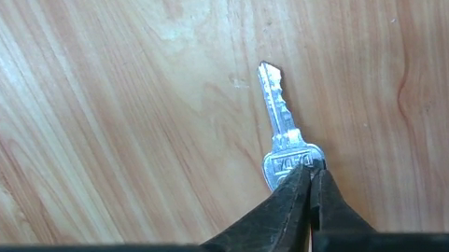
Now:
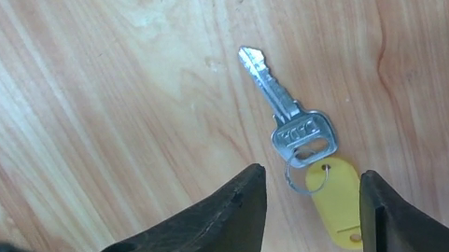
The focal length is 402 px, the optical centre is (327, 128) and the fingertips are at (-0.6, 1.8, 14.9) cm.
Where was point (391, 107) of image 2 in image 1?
[407, 135]
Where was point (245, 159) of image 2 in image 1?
[260, 173]
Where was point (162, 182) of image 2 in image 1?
[176, 189]
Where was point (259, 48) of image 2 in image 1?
[283, 69]
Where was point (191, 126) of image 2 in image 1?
[209, 138]
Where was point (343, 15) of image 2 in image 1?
[369, 44]
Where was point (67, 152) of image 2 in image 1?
[84, 154]
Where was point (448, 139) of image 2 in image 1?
out of view
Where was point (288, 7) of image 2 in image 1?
[316, 32]
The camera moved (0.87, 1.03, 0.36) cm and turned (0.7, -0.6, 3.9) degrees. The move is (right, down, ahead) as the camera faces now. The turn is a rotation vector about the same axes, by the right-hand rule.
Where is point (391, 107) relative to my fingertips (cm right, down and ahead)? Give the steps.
Match in image 1: (407, 135)
Lens distortion: small
Without the rotation = (407, 135) rotated by (-0.7, 0.6, -3.9) degrees = (412, 134)
Shift in y = 134 - 107 = 27 px
Pixels from centre = 134 - 128 = 6 px
Depth = (focal length × move down - pixels from centre × move ahead) / shift = (402 × 1.03 - 6 × 0.36) / 27 = (414.06 - 2.16) / 27 = 411.9 / 27 = 15.3 cm
Right of the camera = (x - centre x) × depth / focal length = (391 - 327) × 15.3 / 402 = 2.4 cm
Down from the camera = (y - centre y) × depth / focal length = (107 - 128) × 15.3 / 402 = -0.8 cm
Offset = (right, down, depth) - fingertips = (2.4, -0.8, 15.3) - (-0.6, 1.8, 14.9) = (3.0, -2.6, 0.4) cm
Between the fingers? no
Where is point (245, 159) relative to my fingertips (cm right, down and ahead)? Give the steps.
Match in image 1: (260, 173)
Lens distortion: small
Without the rotation = (260, 173) rotated by (-0.7, 0.6, -3.9) degrees = (268, 182)
Shift in x = 268 - 245 = 23 px
Pixels from centre = 268 - 327 = -59 px
Depth = (focal length × move right - pixels from centre × move ahead) / shift = (402 × 0.87 - (-59) × 0.36) / 23 = (349.74 - (-21.24)) / 23 = 370.98 / 23 = 16.1 cm
Right of the camera = (x - centre x) × depth / focal length = (245 - 327) × 16.1 / 402 = -3.3 cm
Down from the camera = (y - centre y) × depth / focal length = (159 - 128) × 16.1 / 402 = 1.2 cm
Offset = (right, down, depth) - fingertips = (-3.3, 1.2, 16.1) - (-0.6, 1.8, 14.9) = (-2.7, -0.6, 1.2) cm
Between the fingers? maybe
